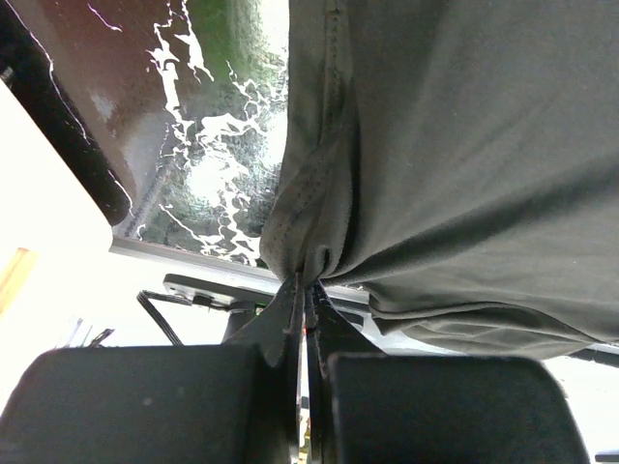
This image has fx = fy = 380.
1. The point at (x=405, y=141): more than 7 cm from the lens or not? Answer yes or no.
yes
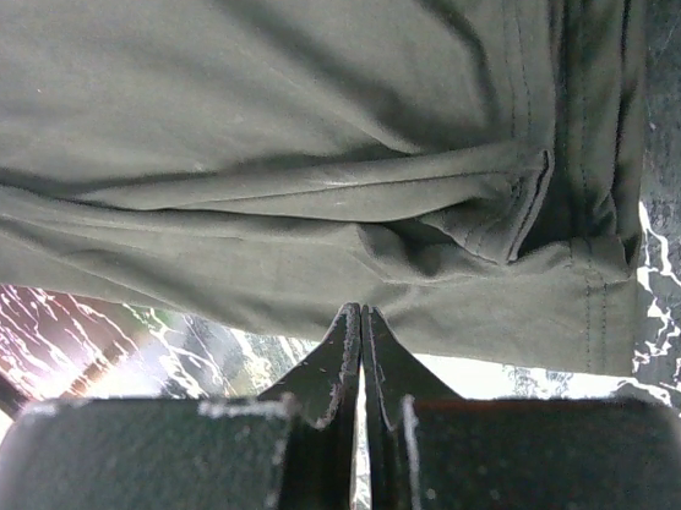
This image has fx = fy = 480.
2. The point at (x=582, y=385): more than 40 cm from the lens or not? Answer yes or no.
no
